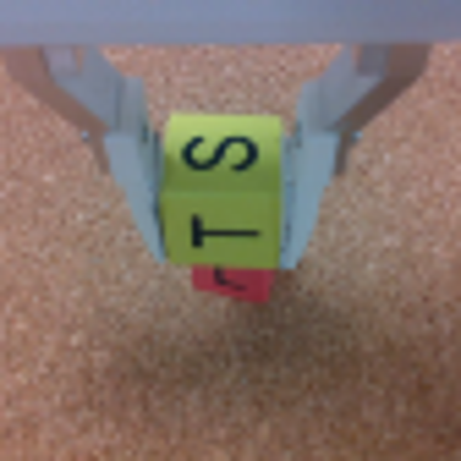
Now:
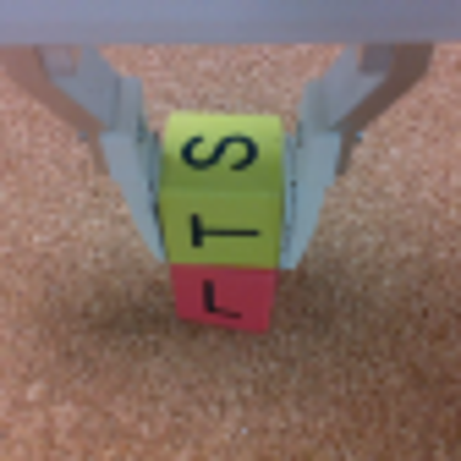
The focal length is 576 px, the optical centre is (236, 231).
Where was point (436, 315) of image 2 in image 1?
[409, 299]
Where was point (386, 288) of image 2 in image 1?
[369, 275]
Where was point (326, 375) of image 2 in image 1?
[312, 344]
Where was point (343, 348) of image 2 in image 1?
[328, 322]
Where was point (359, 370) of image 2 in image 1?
[340, 341]
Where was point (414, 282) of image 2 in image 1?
[393, 271]
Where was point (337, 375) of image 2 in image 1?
[321, 344]
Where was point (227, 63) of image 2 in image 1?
[247, 71]
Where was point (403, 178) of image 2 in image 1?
[393, 181]
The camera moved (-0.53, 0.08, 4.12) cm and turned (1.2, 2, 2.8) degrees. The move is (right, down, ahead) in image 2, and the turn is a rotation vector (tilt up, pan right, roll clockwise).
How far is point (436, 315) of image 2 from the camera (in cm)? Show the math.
Match in image 1: (409, 299)
Lens distortion: small
Corrected for the turn = (409, 299) rotated by (-1.2, -2, -2.8) degrees = (391, 303)
Parallax in x = 391 - 436 = -45 px
Pixels from centre = 391 - 236 = 155 px
Depth = (focal length · move right - pixels from centre · move ahead) / parallax = (576 · (-0.53) - 155 · 4.12) / (-45) = (-305.28 - 638.6) / (-45) = -943.88 / (-45) = 21.0 cm
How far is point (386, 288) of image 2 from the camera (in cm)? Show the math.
Match in image 1: (369, 275)
Lens distortion: small
Corrected for the turn = (369, 275) rotated by (-1.2, -2, -2.8) degrees = (350, 281)
Parallax in x = 350 - 386 = -36 px
Pixels from centre = 350 - 236 = 114 px
Depth = (focal length · move right - pixels from centre · move ahead) / parallax = (576 · (-0.53) - 114 · 4.12) / (-36) = (-305.28 - 469.68) / (-36) = -774.96 / (-36) = 21.5 cm
